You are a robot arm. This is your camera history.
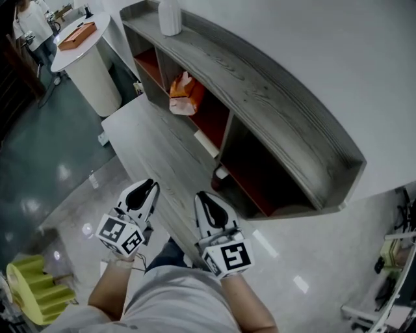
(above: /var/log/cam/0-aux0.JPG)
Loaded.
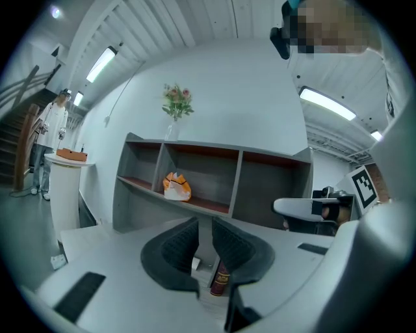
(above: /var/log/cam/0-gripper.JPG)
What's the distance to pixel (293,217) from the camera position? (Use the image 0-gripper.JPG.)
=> approximately 11.6cm
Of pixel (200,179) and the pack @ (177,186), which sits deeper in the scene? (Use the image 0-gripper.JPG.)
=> pixel (200,179)
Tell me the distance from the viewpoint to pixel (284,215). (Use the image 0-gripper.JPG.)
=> approximately 12.8cm
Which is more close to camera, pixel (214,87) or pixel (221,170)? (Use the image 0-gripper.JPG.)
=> pixel (221,170)
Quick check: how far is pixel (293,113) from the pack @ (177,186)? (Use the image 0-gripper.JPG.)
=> approximately 69.0cm
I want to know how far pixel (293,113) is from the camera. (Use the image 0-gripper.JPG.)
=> approximately 40.2cm
